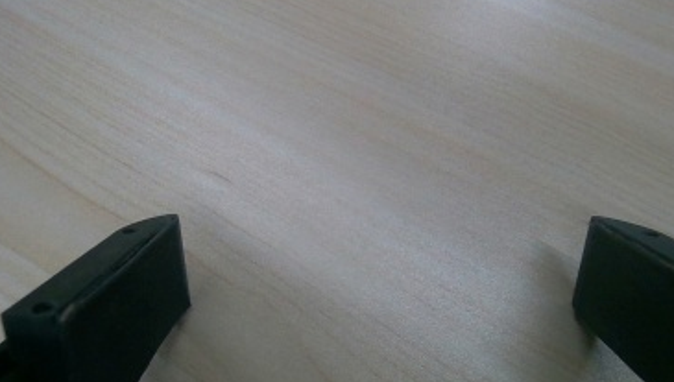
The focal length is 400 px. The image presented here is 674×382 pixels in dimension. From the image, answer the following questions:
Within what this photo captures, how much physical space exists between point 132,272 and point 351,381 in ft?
0.175

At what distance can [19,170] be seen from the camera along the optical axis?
0.363ft

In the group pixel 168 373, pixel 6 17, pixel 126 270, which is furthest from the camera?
pixel 6 17

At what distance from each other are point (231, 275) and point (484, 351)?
6.3cm

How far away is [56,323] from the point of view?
50mm

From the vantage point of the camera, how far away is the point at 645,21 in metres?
0.128

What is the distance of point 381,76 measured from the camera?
12.1cm

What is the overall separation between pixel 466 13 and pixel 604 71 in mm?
46

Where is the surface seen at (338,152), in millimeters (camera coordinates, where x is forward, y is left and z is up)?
(112, -1, 11)

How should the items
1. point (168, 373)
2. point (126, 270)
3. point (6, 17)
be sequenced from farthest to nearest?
point (6, 17)
point (168, 373)
point (126, 270)

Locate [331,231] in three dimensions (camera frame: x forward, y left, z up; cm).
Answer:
(10.3, 0.1, -1.0)

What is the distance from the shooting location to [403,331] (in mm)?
94

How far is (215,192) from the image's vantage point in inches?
4.23

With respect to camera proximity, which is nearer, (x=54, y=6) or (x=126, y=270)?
(x=126, y=270)

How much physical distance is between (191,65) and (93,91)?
30mm

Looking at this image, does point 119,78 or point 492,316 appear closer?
point 492,316

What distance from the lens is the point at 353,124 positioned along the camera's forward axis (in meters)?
0.115

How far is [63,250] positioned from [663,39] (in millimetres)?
185

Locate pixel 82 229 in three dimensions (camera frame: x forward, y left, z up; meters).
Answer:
(0.104, 0.066, -0.010)

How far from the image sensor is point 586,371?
0.089 m

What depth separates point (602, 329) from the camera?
0.075m

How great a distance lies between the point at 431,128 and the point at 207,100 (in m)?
0.065

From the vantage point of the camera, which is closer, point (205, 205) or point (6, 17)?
point (205, 205)
